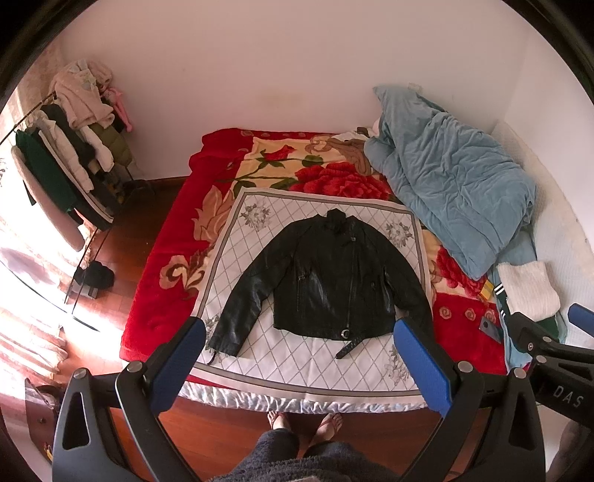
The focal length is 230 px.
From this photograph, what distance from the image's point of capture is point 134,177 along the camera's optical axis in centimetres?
161.0

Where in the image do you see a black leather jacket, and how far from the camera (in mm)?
(327, 274), 773 mm

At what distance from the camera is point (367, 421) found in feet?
2.74

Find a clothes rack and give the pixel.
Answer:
(74, 156)

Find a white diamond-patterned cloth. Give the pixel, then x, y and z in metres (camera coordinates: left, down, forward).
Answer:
[297,363], at (0.007, 0.331, 0.609)

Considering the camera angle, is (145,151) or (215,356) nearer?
(215,356)

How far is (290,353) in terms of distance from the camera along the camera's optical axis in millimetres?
626

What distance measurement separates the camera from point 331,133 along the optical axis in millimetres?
1308

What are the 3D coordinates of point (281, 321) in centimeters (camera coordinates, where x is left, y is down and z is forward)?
(5.7, 21.7, 67.6)

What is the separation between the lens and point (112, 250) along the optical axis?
1373 mm

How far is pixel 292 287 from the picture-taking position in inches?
29.62

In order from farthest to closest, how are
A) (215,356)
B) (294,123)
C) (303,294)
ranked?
(294,123)
(303,294)
(215,356)

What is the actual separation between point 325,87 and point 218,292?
3.919 feet

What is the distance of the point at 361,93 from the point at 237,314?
129.3 cm

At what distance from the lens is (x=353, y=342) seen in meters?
0.64

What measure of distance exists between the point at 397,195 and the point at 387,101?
51.2cm

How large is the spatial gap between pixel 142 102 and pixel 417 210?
180.7cm

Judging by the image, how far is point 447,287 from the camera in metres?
0.75

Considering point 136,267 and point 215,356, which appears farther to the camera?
point 136,267

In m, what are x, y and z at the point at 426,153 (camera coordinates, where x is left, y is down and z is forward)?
(-0.582, -0.448, 0.860)
